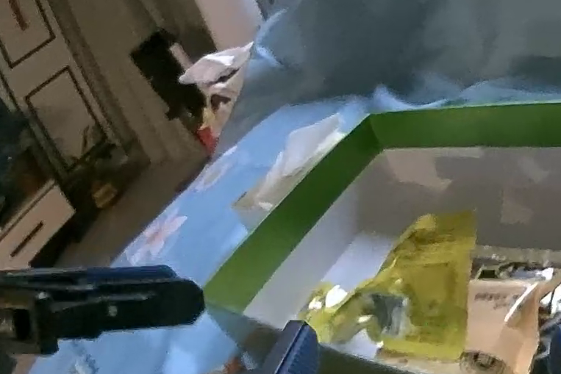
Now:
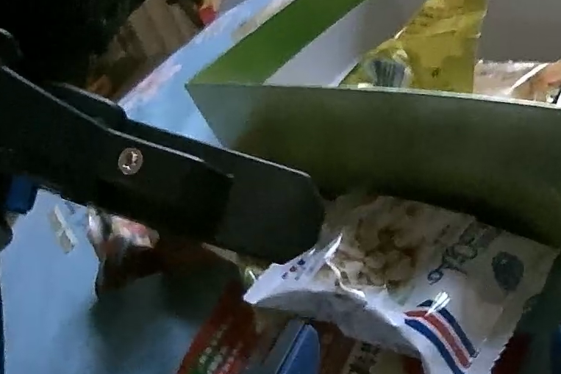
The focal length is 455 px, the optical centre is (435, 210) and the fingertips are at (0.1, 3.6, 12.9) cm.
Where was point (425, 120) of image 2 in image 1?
out of view
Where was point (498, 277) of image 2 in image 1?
out of view
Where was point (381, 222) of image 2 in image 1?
out of view
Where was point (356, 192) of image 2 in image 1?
out of view
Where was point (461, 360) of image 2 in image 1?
out of view
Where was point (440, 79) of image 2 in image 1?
[436, 312]
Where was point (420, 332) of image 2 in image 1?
out of view
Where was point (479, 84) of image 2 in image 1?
[474, 314]
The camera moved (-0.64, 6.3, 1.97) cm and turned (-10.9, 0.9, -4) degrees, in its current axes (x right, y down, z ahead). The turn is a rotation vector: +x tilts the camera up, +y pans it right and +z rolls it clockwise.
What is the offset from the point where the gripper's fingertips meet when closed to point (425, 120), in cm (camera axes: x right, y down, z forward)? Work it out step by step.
Same point in image 1: out of view, so can't triangulate
Depth by eye ≈ 14.7 cm
Right of the camera = (x - centre x) × depth / focal length = (425 - 435) × 14.7 / 455 = -0.3 cm
Down from the camera = (y - centre y) × depth / focal length = (120 - 210) × 14.7 / 455 = -2.9 cm
Offset = (right, down, depth) - fingertips = (-0.3, -2.9, 14.7) - (0.1, 3.6, 12.9) = (-0.4, -6.5, 1.8) cm
If I closed now, would that point be between the fingertips? no
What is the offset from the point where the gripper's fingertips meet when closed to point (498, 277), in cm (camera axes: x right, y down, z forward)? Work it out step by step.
Same point in image 1: out of view, so can't triangulate
Depth by eye ≈ 13.9 cm
Right of the camera = (x - centre x) × depth / focal length = (498 - 435) × 13.9 / 455 = 1.9 cm
Down from the camera = (y - centre y) × depth / focal length = (277 - 210) × 13.9 / 455 = 2.0 cm
Offset = (right, down, depth) - fingertips = (1.9, 2.0, 13.9) - (0.1, 3.6, 12.9) = (1.8, -1.6, 1.0) cm
If I closed now, would that point be between the fingertips? maybe
